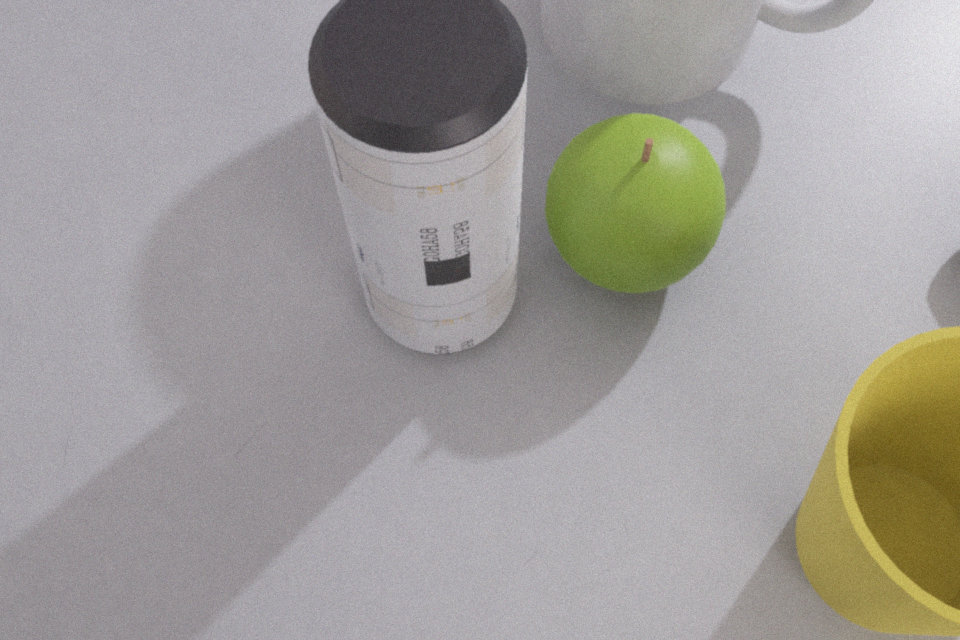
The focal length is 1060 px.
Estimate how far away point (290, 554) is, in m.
0.337
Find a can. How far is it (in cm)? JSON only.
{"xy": [427, 159], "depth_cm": 24.8}
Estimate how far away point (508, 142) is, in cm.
26.2
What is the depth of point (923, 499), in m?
0.338
